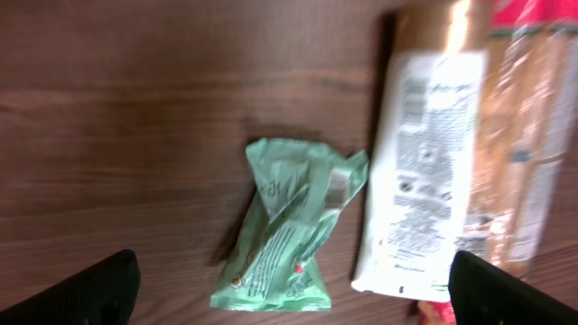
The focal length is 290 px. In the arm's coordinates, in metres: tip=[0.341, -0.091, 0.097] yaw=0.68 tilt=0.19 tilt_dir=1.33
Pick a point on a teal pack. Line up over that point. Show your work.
Teal pack: pixel (310, 181)
Going straight down, the gripper lands at: (265, 168)
Error right in the image: about 0.026 m
Error up in the image: about -0.007 m
Image right, in the arm's axes = (cos(yaw), sin(yaw)) = (cos(0.68), sin(0.68)) = (0.778, 0.629)
Image up, in the arm's axes = (-sin(yaw), cos(yaw)) = (-0.629, 0.778)
Move = error right * image right + error up * image up = 0.026 * (0.778, 0.629) + (-0.007) * (-0.629, 0.778) = (0.025, 0.011) m
Target = tip + move = (0.341, -0.091) + (0.025, 0.011) = (0.366, -0.080) m
Length of the move = sqrt(0.025^2 + 0.011^2) = 0.027 m
Lined up before moving (within 0.02 m)? 0.027 >= 0.02, so no
